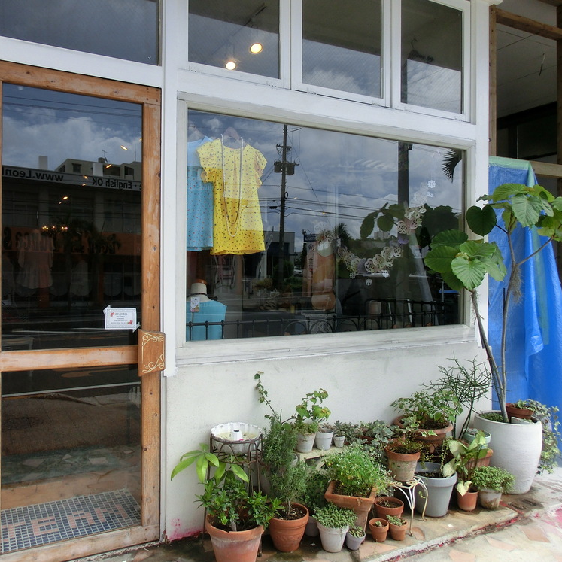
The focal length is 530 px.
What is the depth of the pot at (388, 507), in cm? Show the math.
Opposite edges: (372, 508), (403, 508)
Physical size ≈ 15.6 cm
Size in the image = 403 - 372 = 31 px
Depth = focal length · physical size / size in the image = 530 · 15.6 / 31 = 266.7 cm
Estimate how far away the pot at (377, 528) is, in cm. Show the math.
Opposite edges: (378, 517), (378, 542)
Physical size ≈ 11.9 cm
Size in the image = 542 - 517 = 25 px
Depth = focal length · physical size / size in the image = 530 · 11.9 / 25 = 252.3 cm
